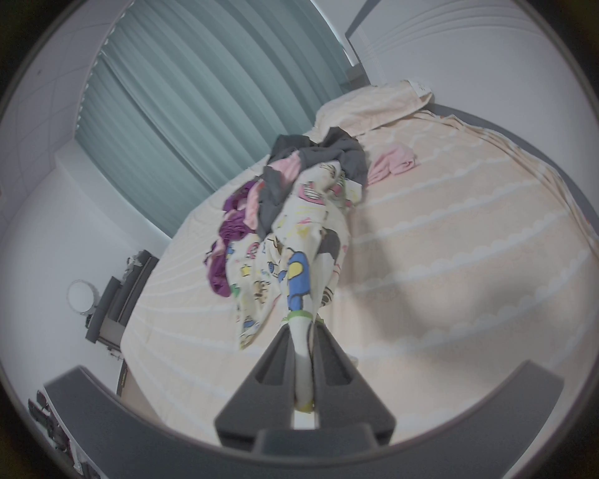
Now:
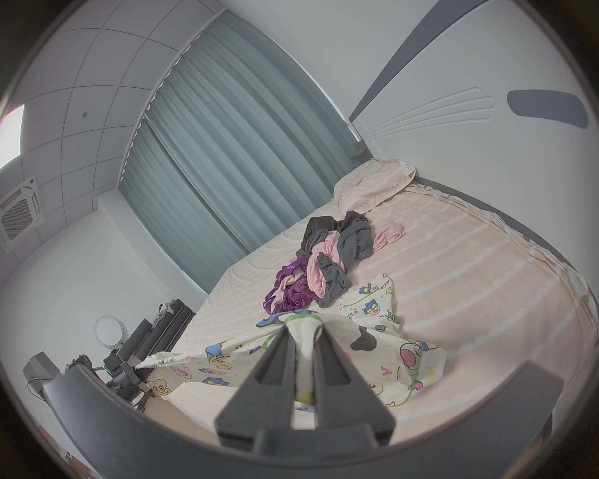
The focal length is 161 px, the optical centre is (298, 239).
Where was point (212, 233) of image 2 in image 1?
[173, 173]
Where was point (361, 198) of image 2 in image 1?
[351, 116]
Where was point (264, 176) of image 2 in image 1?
[232, 100]
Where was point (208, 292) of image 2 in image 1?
[176, 239]
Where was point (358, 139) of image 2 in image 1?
[354, 63]
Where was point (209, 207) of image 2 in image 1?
[167, 141]
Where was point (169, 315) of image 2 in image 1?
[137, 268]
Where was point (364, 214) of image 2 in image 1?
[354, 137]
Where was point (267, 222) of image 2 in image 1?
[234, 156]
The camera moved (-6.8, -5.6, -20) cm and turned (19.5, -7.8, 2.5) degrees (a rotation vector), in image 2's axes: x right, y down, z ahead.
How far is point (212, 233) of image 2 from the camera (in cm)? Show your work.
Same point in image 1: (173, 173)
Lens distortion: too large to triangulate
Estimated depth ≈ 202.0 cm
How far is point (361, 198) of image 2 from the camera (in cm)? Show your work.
Same point in image 1: (351, 116)
Lens distortion: too large to triangulate
Estimated depth ≈ 72.3 cm
